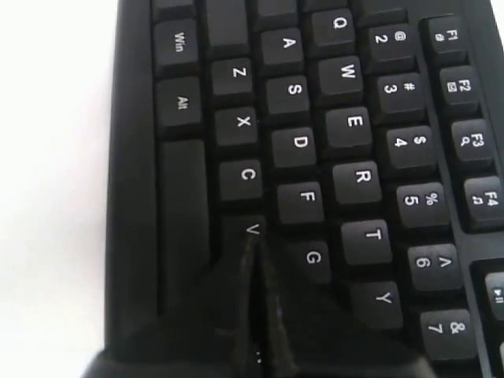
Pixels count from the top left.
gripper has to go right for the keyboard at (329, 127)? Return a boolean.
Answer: true
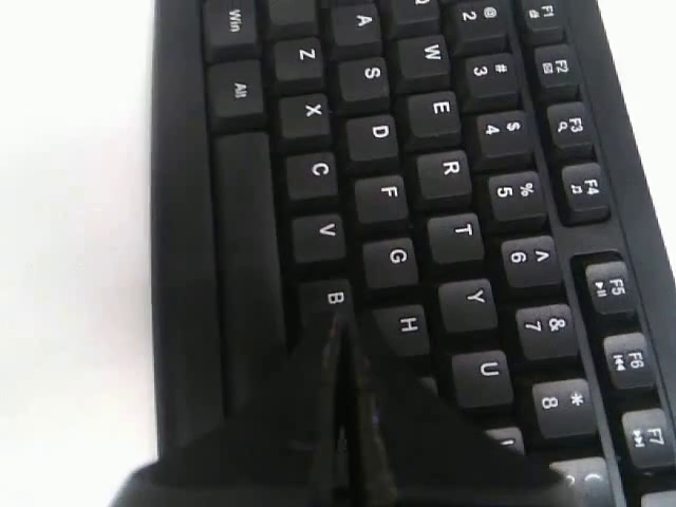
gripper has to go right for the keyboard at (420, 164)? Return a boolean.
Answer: true
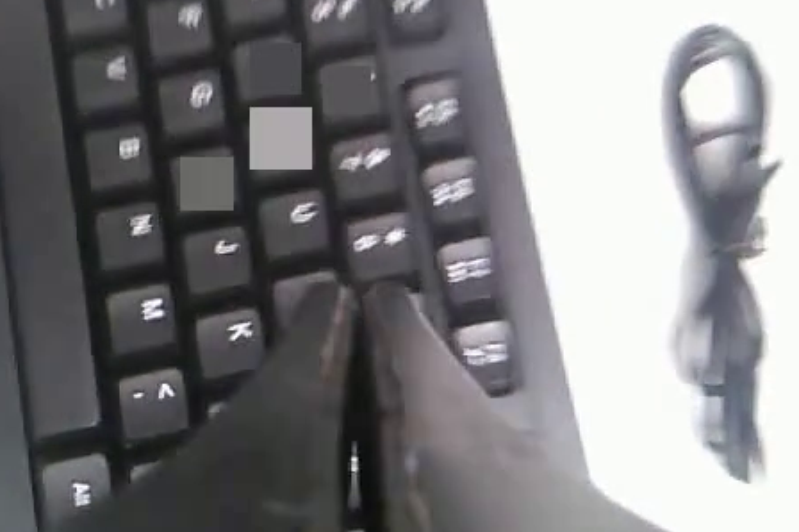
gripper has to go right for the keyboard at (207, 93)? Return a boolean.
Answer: false
